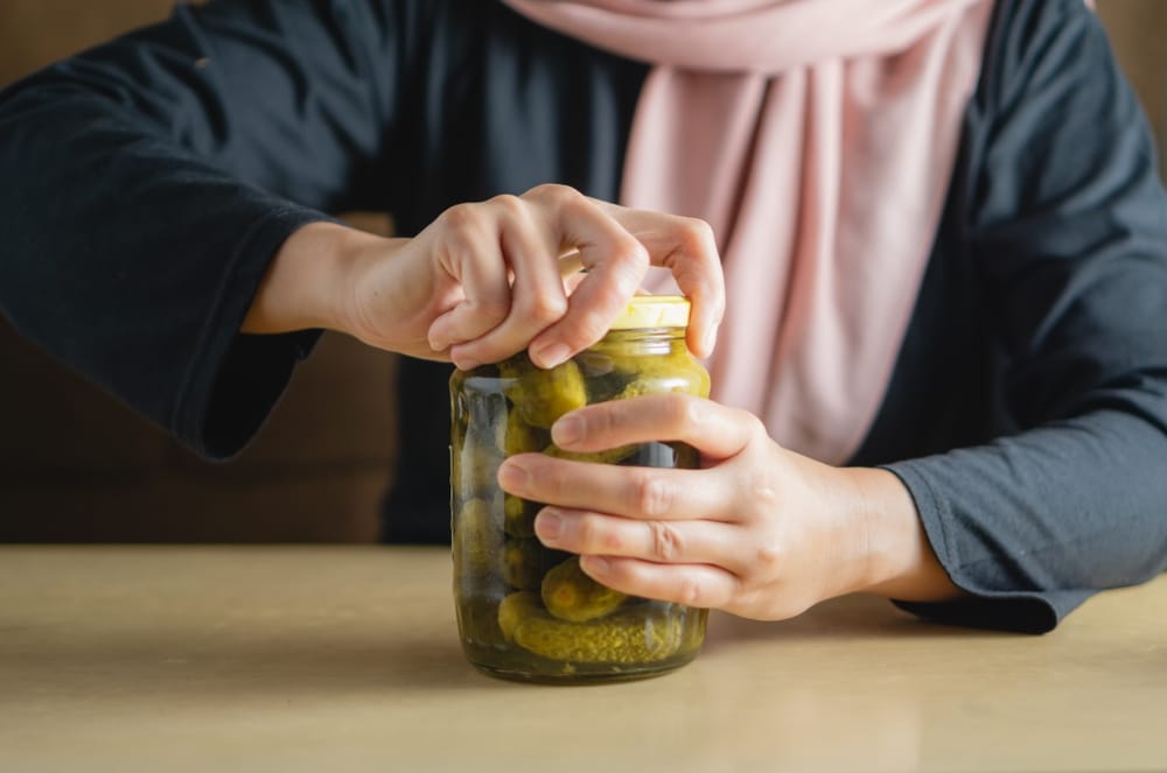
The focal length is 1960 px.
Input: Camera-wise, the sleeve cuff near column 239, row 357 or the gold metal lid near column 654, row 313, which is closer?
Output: The gold metal lid.
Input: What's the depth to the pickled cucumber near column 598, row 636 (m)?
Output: 0.745 m.
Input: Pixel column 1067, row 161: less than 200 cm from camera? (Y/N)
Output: Y.
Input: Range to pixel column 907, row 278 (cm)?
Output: 115.1 cm.
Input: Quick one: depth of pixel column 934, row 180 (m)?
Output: 1.155 m.
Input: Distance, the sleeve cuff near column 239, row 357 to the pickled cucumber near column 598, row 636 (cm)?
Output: 25.6 cm.
